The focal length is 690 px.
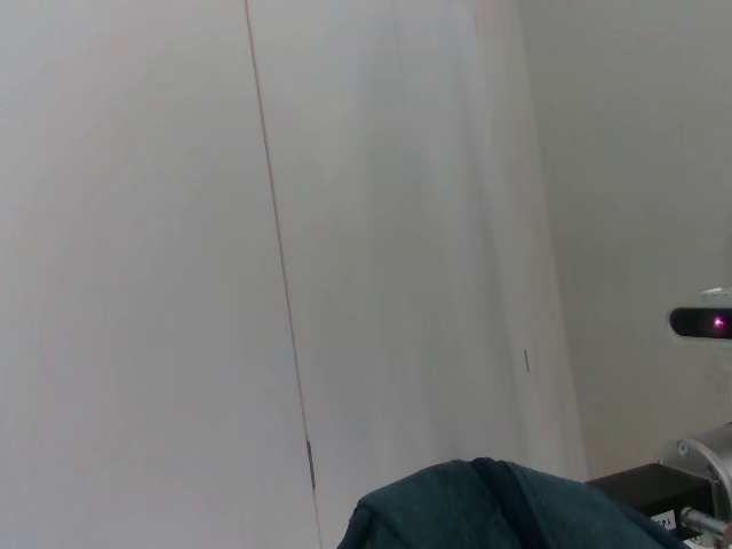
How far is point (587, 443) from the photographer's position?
5.307ft

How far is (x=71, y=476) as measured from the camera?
42.2 cm

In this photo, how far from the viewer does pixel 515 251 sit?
4.362 feet

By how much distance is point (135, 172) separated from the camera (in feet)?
1.65

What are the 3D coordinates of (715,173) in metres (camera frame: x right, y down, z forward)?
(0.766, -0.225, 1.512)

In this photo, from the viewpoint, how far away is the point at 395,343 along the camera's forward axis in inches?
32.45

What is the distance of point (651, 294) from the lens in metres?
1.56

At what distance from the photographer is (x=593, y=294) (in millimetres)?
1612

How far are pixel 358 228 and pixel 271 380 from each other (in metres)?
0.24

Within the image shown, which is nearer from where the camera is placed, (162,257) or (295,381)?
(162,257)

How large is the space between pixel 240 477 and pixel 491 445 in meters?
0.59

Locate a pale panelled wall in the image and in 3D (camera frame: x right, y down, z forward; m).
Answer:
[343, 229], at (-0.016, -0.053, 0.755)

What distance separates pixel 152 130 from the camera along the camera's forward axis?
0.52 m

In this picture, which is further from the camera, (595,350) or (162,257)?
(595,350)

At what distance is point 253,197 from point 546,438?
0.93 metres

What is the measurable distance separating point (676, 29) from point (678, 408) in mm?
833

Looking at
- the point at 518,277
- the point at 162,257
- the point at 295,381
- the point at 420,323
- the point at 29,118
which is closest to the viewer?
the point at 29,118

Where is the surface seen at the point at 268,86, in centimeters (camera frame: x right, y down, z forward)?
(-8.6, -18.4, 66.9)
